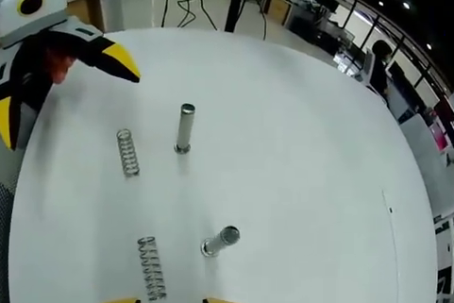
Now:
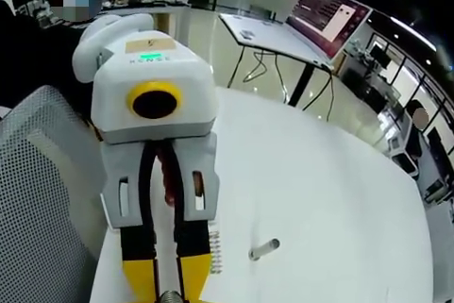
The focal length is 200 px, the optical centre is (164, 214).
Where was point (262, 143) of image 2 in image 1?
[180, 58]
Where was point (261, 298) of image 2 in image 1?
[207, 197]
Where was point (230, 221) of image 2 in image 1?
[146, 122]
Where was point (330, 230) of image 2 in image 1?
[283, 120]
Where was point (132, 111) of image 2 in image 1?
moved
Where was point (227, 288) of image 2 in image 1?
[152, 191]
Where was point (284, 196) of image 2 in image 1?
[212, 92]
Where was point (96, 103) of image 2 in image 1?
moved
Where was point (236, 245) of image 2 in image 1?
[156, 143]
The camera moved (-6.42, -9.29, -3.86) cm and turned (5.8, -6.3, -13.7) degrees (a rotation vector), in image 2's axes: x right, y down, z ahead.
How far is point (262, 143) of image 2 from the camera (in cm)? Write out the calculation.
Match in image 1: (180, 58)
Lens distortion: too large to triangulate
Depth ≈ 32.3 cm
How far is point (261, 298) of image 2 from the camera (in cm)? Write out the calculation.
Match in image 1: (207, 197)
Lens distortion: too large to triangulate
Depth ≈ 21.7 cm
